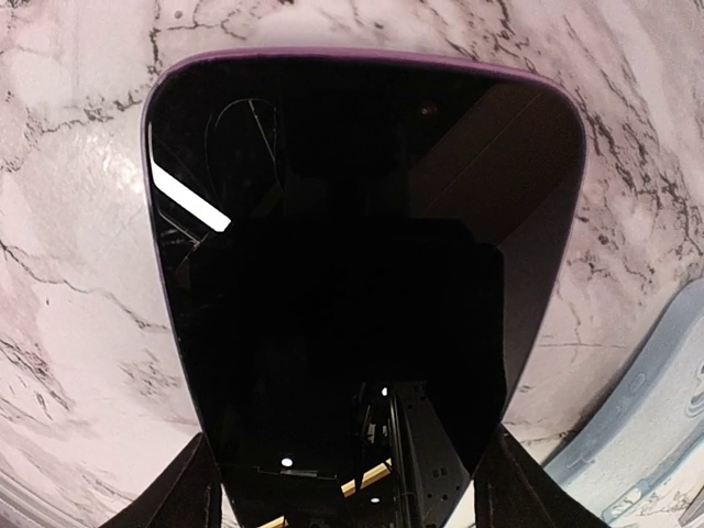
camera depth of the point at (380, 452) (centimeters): 8.9
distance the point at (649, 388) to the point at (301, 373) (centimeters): 9.2
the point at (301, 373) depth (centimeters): 7.8
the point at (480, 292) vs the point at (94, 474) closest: point at (480, 292)
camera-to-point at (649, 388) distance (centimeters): 7.5
